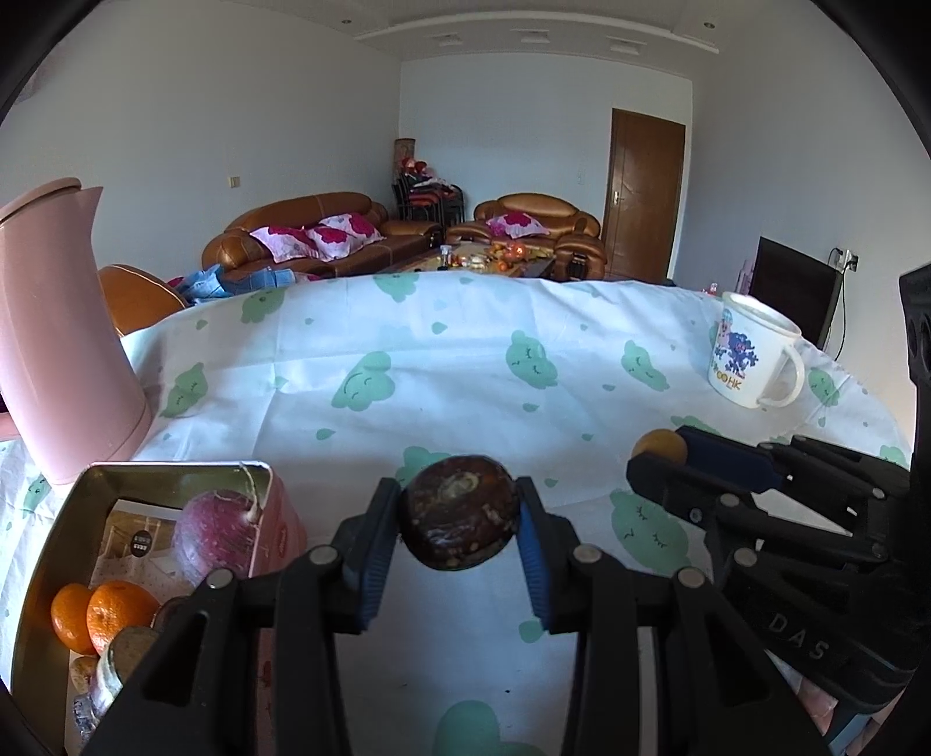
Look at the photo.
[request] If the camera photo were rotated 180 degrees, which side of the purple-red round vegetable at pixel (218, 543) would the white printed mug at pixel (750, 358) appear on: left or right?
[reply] left
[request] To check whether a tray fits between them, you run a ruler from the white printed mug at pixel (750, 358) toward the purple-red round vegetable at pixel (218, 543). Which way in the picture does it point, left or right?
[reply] left
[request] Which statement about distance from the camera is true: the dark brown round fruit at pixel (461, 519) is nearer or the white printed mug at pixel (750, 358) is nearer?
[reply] the dark brown round fruit is nearer
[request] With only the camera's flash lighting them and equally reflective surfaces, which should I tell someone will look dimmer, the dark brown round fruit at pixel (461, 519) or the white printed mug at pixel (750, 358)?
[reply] the white printed mug
